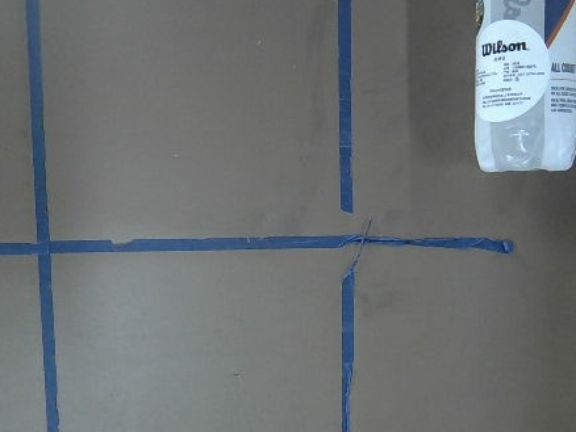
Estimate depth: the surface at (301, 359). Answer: about 0.503 m
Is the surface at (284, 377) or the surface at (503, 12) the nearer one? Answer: the surface at (503, 12)
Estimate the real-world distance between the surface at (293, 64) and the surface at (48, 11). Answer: about 0.195 m
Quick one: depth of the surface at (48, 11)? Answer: about 0.492 m
